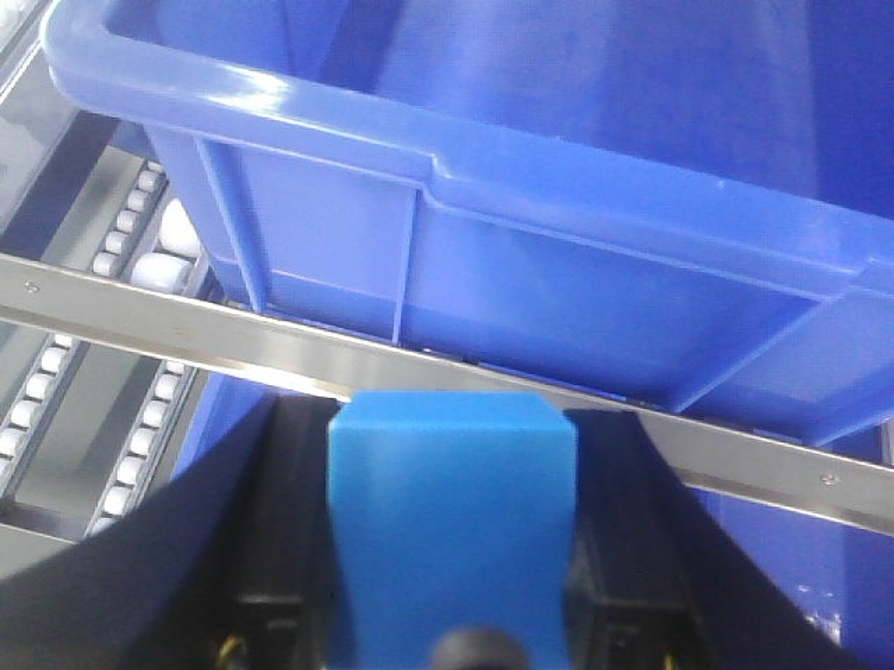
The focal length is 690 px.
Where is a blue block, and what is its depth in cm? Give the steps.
Location: (451, 485)
Endpoints: (334, 530), (572, 530)
Span in the image = 572 − 334 = 238 px
Physical span ≈ 3.2 cm
Distance = focal length × physical span ÷ span in the image = 690 × 3.2 ÷ 238 = 9.3 cm
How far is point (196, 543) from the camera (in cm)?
7.5
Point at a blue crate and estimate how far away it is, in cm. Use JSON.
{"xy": [629, 198], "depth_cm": 19.2}
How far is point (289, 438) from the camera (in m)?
0.105
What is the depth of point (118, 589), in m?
0.066
